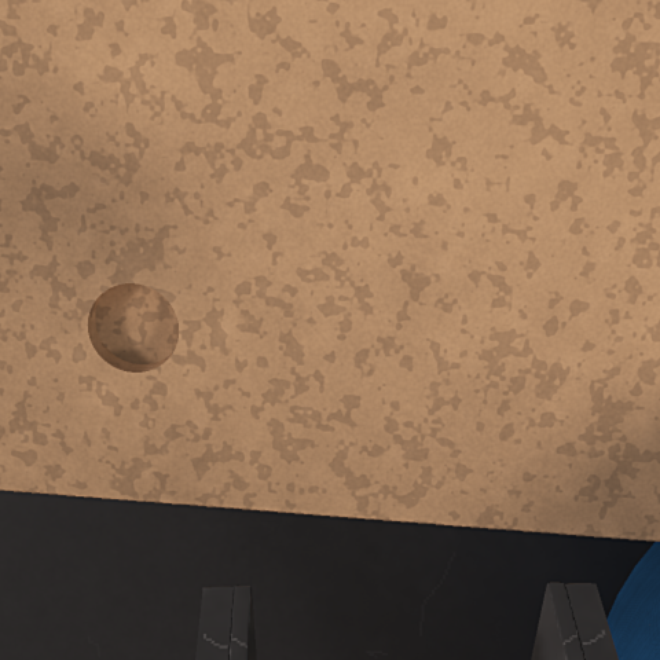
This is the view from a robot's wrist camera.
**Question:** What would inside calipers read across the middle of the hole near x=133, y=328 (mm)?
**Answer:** 18

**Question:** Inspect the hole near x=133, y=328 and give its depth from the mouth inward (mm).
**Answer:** 5

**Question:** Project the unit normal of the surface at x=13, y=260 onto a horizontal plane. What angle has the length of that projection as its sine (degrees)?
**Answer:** 0

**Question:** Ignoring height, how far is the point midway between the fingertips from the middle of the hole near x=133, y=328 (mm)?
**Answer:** 53

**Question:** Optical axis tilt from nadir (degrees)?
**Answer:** 16

